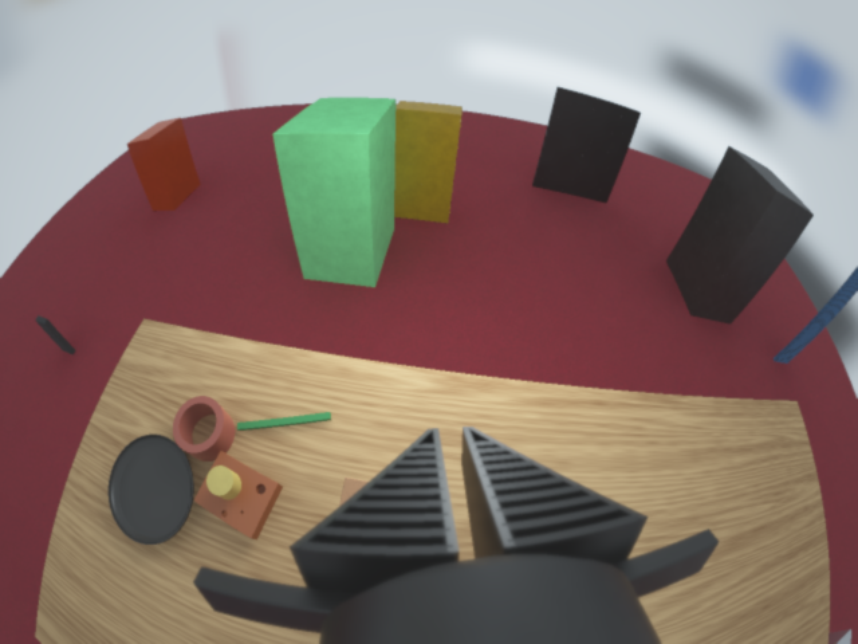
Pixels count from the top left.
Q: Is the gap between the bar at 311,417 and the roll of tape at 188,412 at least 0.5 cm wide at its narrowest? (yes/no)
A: yes
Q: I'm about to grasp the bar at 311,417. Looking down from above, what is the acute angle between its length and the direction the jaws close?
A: 11 deg
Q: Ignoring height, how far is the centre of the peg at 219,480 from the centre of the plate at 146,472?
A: 17.0 cm
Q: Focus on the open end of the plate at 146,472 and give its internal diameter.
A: 19.8 cm
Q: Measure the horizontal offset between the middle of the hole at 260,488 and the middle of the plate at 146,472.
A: 22.6 cm
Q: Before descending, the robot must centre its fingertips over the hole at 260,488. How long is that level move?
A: 23.9 cm
